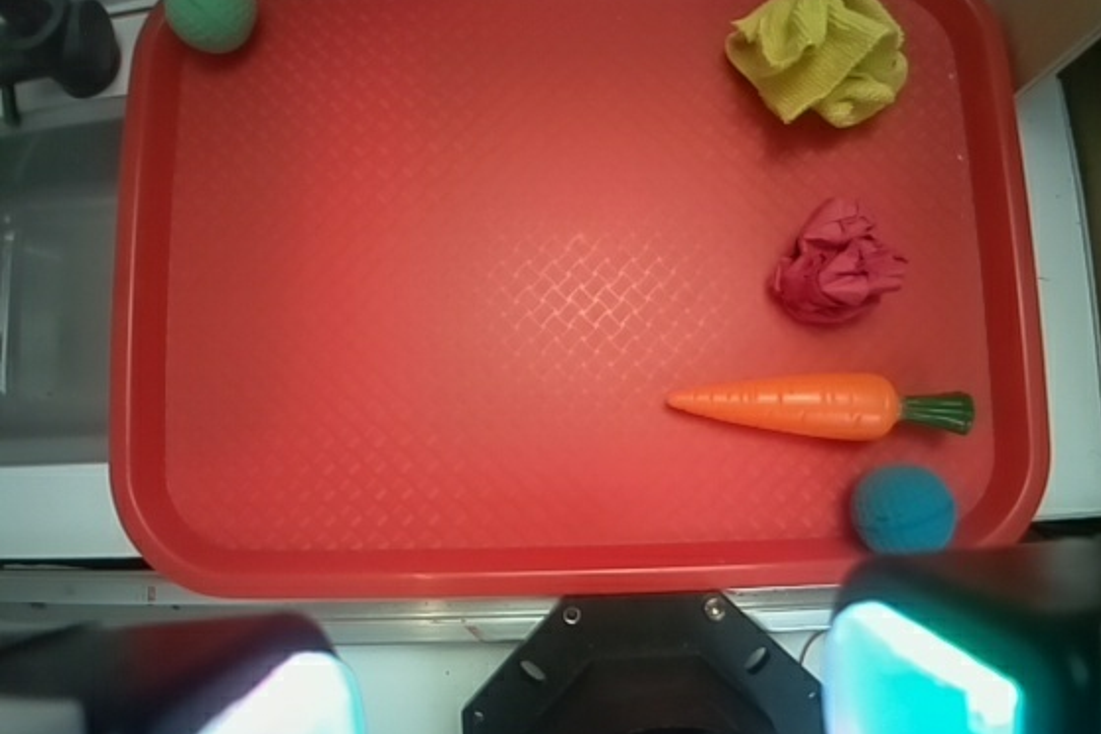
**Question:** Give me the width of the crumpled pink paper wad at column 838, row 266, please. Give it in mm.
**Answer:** 50 millimetres wide.

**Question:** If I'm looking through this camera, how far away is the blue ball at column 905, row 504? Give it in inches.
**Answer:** Roughly 9.8 inches from the viewpoint.

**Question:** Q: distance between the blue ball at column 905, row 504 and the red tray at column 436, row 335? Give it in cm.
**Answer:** 20.7 centimetres

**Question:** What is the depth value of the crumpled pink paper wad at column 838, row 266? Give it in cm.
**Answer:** That's 25.6 centimetres.

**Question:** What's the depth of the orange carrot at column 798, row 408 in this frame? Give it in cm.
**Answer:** Depth: 27.0 centimetres.

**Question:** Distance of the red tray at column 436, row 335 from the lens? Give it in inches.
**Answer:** Around 11.3 inches.

